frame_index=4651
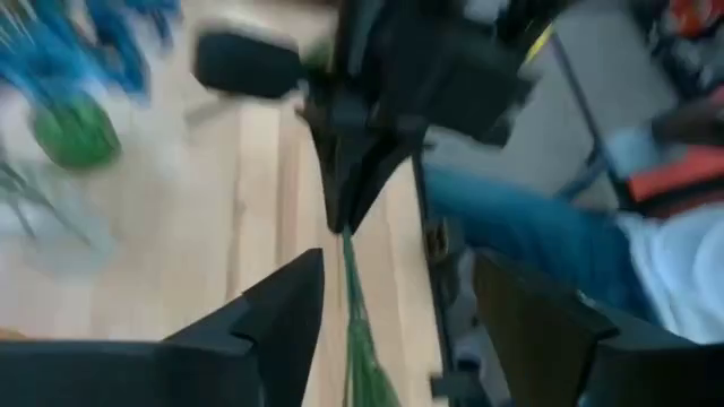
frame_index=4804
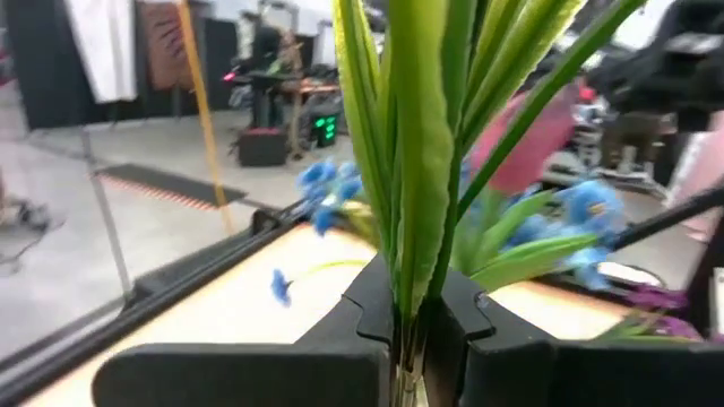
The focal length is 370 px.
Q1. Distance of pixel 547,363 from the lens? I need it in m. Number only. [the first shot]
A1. 0.070

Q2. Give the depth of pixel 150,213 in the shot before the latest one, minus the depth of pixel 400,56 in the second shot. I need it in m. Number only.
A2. 0.313

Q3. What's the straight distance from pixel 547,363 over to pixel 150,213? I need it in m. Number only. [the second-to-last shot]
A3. 0.401

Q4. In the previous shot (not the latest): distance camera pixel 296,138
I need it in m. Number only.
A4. 0.474

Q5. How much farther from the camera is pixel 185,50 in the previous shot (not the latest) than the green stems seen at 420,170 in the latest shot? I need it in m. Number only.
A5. 0.408

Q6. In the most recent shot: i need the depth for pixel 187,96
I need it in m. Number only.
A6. 4.891

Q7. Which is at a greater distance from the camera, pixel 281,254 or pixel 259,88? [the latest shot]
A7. pixel 259,88

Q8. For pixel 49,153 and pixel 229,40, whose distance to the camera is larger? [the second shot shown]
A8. pixel 229,40

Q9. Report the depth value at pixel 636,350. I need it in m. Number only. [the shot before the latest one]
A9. 0.052

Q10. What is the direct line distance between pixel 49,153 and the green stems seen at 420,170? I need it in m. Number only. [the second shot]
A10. 4.741

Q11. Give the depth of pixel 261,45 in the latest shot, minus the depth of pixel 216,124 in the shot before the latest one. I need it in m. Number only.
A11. 3.462

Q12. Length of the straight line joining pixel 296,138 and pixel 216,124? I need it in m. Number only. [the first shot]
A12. 0.097

